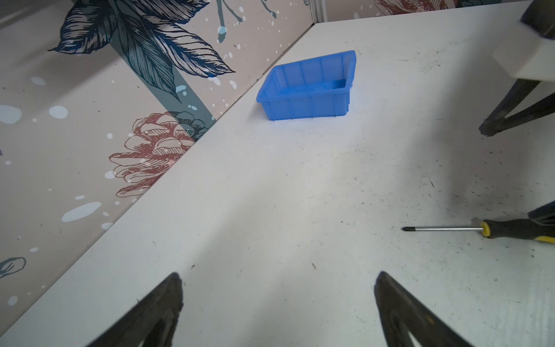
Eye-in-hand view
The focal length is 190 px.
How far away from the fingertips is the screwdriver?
25.2 centimetres.
